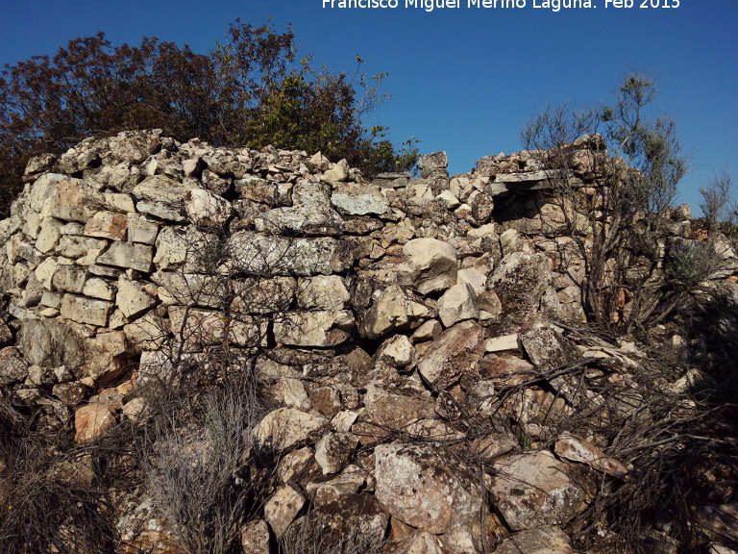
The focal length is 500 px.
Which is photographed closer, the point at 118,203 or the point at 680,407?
the point at 680,407

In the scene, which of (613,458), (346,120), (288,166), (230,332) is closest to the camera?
(613,458)

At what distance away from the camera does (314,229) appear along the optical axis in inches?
233

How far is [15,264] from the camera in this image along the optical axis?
658 cm

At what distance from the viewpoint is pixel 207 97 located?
441 inches

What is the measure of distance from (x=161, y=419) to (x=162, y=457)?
3.80ft

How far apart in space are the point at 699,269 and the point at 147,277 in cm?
715

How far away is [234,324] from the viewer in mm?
5576

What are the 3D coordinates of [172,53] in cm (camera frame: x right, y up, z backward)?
(-475, 540, -1204)

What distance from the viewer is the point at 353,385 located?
5.50 m

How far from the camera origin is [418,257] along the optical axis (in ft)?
19.9

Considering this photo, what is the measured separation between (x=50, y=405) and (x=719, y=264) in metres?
8.51

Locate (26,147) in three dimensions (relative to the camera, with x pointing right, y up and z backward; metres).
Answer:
(-7.32, 2.76, -10.65)

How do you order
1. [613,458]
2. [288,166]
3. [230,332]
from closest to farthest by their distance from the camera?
[613,458] < [230,332] < [288,166]

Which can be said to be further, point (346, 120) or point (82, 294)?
point (346, 120)

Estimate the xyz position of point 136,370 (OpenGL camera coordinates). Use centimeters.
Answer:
(-265, -107, -571)

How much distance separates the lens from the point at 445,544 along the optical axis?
3.71 m

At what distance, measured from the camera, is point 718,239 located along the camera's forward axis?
7.51m

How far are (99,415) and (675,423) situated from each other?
5.65 meters

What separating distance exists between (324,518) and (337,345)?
222cm

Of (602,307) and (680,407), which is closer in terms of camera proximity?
(680,407)

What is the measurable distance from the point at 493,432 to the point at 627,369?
5.80 feet

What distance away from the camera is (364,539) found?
371 cm
